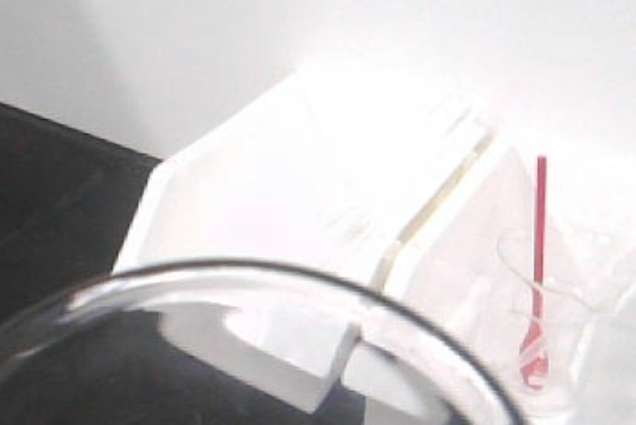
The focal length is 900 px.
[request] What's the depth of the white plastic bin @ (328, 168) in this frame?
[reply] 0.696 m.
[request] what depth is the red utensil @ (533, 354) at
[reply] About 0.592 m.
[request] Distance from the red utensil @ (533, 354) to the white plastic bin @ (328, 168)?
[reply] Around 0.208 m.
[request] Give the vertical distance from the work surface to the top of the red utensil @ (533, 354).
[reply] Its top is 0.098 m up.
